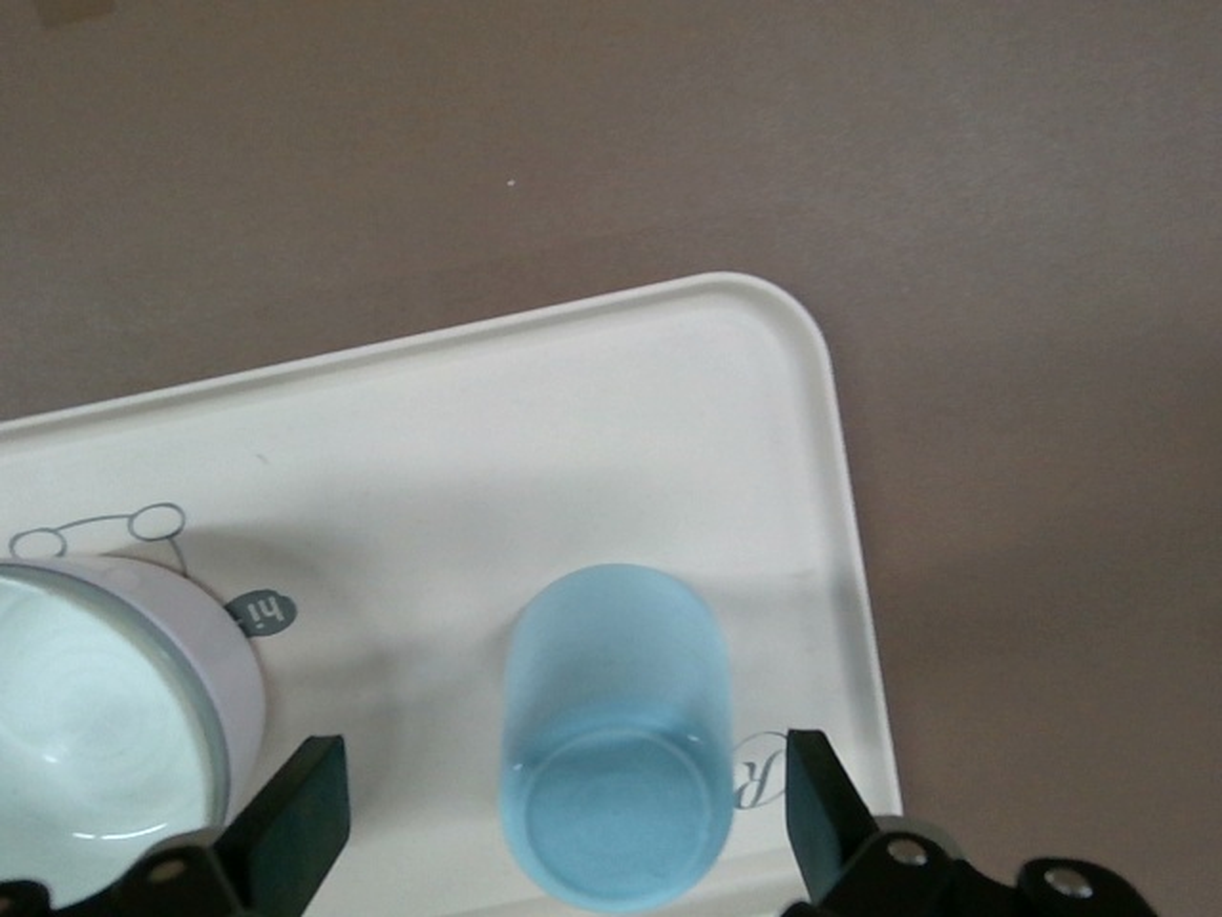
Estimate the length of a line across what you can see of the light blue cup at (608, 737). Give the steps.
Actual size ≈ 5.4 cm
Edges: (503, 737), (730, 737)
Size in pixels = 730 - 503 = 227 px
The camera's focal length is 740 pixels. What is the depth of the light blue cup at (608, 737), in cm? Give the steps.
Distance = focal length · actual size / size in pixels = 740 · 5.4 / 227 = 17.6 cm
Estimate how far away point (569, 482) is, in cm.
24.4
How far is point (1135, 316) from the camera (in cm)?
24.1
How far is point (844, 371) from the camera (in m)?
0.242
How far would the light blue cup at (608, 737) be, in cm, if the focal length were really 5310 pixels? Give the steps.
Distance = focal length · actual size / size in pixels = 5310 · 5.4 / 227 = 126.3 cm
